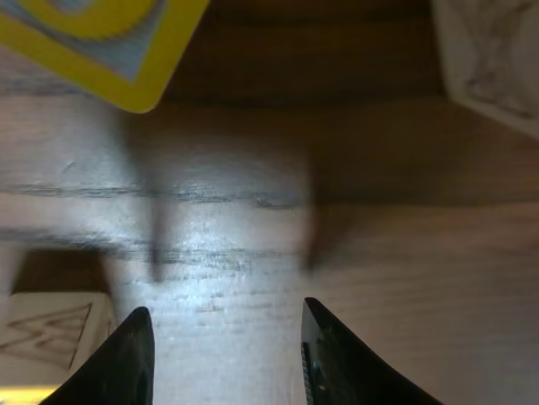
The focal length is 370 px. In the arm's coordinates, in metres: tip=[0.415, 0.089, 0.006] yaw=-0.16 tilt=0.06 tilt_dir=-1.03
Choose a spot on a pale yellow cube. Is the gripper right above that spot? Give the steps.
Pale yellow cube: at (53, 326)
Spot straight below the gripper: (215, 296)
Offset right in the image ≈ -0.043 m
Offset up in the image ≈ 0.002 m
Image right, in the arm's axes = (cos(yaw), sin(yaw)) = (cos(-0.16), sin(-0.16)) = (0.987, -0.159)
Image up, in the arm's axes = (-sin(yaw), cos(yaw)) = (0.159, 0.987)
Move = offset right · image right + offset up · image up = -0.043 · (0.987, -0.159) + 0.002 · (0.159, 0.987) = (-0.042, 0.009) m
New position = tip + move = (0.415, 0.089) + (-0.042, 0.009) = (0.373, 0.098) m
Length of the move = √((-0.042)² + 0.009²) = 0.043 m
Lined up (within 0.02 m)? 0.043 ≥ 0.02, so no
